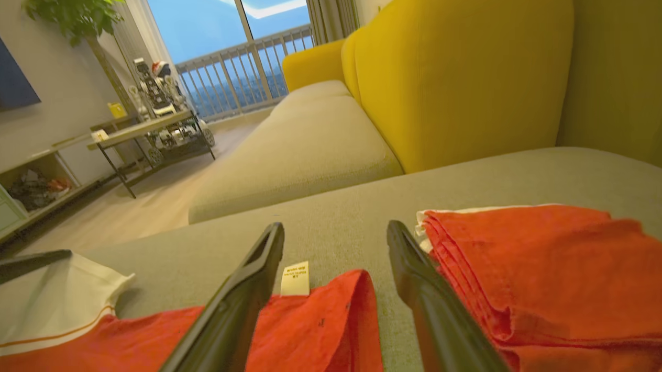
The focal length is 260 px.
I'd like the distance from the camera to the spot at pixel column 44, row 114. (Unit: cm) 226.0 centimeters
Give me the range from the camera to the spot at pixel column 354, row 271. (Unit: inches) 8.7 inches
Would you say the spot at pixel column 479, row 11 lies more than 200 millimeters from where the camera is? yes
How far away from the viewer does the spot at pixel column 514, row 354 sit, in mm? 128 millimeters
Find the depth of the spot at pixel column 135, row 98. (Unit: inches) 102.0 inches
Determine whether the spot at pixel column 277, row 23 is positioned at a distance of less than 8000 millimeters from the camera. yes
